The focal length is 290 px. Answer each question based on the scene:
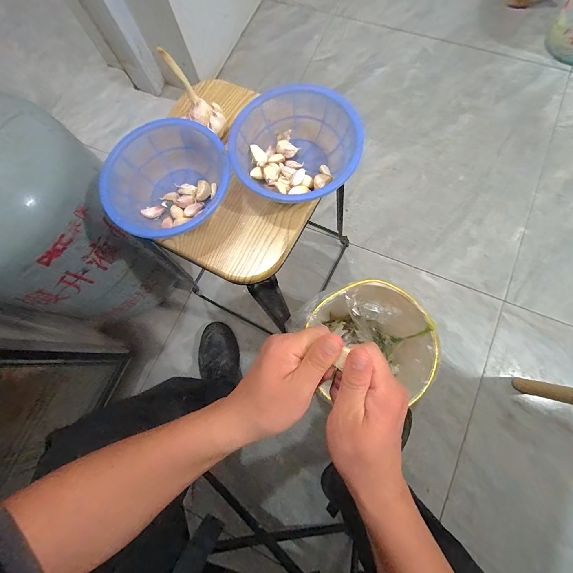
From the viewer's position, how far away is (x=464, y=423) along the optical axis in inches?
28.60

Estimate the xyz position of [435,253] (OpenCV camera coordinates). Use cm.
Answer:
(42.1, -9.2, 82.8)

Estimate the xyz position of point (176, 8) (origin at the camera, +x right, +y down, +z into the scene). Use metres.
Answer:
(-0.304, -0.770, 0.813)

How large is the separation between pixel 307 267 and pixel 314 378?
2.080ft

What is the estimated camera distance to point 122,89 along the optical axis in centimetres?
106.8

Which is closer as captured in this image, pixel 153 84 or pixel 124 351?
pixel 124 351

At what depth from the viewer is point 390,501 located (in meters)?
0.227

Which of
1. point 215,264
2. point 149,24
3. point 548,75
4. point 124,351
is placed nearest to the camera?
point 215,264

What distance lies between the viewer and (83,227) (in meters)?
0.443

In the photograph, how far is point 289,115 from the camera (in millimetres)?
405

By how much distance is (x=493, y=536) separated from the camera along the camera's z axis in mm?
681

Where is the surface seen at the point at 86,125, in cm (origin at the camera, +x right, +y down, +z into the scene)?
(-70.8, -57.0, 104.1)

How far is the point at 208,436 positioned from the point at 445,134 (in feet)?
3.600

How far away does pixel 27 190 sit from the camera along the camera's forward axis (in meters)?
0.392

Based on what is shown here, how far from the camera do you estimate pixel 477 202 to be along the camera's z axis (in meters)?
0.860

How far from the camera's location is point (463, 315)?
2.617ft

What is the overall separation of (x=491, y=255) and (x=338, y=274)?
425mm

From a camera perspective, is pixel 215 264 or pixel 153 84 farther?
pixel 153 84

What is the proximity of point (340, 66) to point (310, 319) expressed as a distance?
0.975m

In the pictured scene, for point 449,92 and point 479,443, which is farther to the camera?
point 449,92

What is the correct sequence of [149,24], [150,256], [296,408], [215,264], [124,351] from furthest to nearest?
[149,24], [124,351], [150,256], [215,264], [296,408]

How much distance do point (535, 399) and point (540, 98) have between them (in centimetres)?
93.7

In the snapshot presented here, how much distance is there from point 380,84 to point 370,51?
0.151 m
